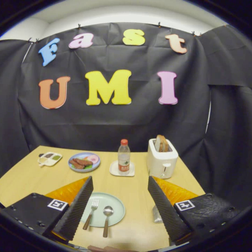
[request] From this vantage point, how far off is the bottle at [123, 156]? Use meters. Answer in JSON.
[reply] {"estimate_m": 0.511}
[request] The toaster at [162, 158] and the pale green plate at [114, 206]: which of them is farther from the lens? Answer in JSON.
[reply] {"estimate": "toaster"}
[request] What's the depth of the point at [151, 149] in this frame? Use meters. Answer in JSON.
[reply] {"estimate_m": 0.536}
[request] Need the camera-distance difference: the point at [192, 171] minus the point at [80, 170]. Use meters. Answer in JSON.
[reply] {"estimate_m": 0.389}
[request] How far does the point at [209, 112] lie from the point of view of this shot? Use meters. Answer in JSON.
[reply] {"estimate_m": 0.766}
[request] Say how far the bottle at [123, 156] is from the toaster at [162, 158]. Use meters. Answer in JSON.
[reply] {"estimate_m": 0.179}
